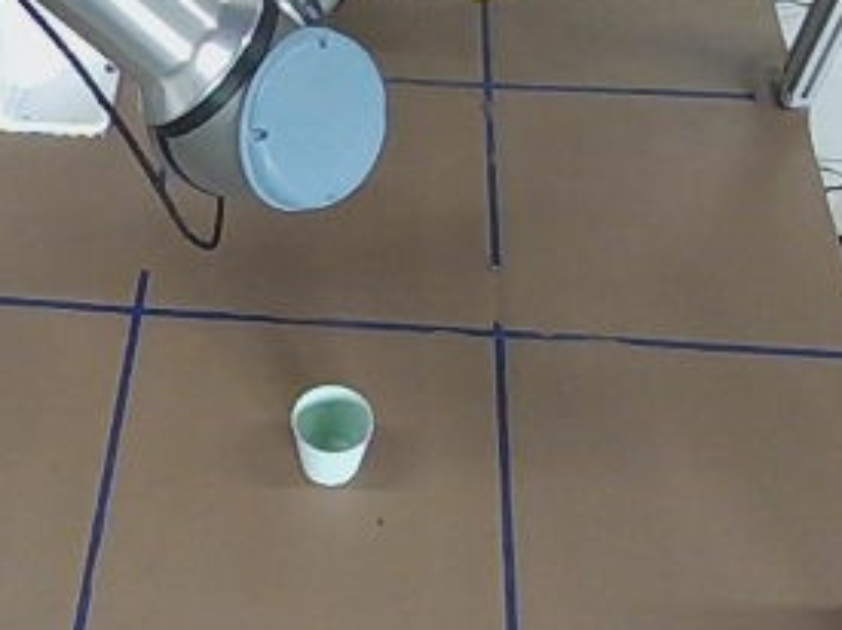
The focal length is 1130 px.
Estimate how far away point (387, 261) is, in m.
1.295
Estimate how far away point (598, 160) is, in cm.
139.2
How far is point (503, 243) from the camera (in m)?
1.310
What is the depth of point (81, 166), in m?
1.377
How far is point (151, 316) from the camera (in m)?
1.251
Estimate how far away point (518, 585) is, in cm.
106.5
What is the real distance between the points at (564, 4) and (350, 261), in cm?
55.8
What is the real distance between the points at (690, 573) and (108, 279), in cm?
68.3
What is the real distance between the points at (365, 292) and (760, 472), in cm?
45.1
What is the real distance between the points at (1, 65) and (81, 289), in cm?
31.6
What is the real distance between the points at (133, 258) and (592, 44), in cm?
69.2
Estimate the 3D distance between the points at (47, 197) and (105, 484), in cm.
40.1
